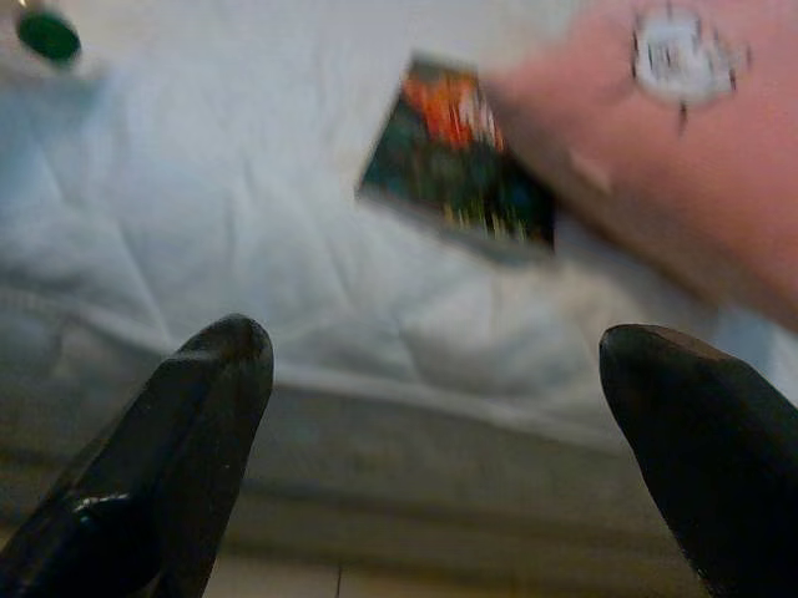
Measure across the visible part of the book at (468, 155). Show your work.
Real size ≈ 12.8 cm
Edge pixels: (386, 121), (547, 188)
Apparent size = sqrt((547 - 386)^2 + (188 - 121)^2) = 174 px
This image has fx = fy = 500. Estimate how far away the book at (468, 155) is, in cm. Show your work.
Depth = focal length * real size / apparent size = 500 * 12.8 / 174 = 36.8 cm
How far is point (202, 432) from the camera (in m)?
0.07
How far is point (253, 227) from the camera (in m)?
0.32
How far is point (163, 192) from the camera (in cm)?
31.4
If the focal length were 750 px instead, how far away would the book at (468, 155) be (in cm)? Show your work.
Depth = focal length * real size / apparent size = 750 * 12.8 / 174 = 55.2 cm
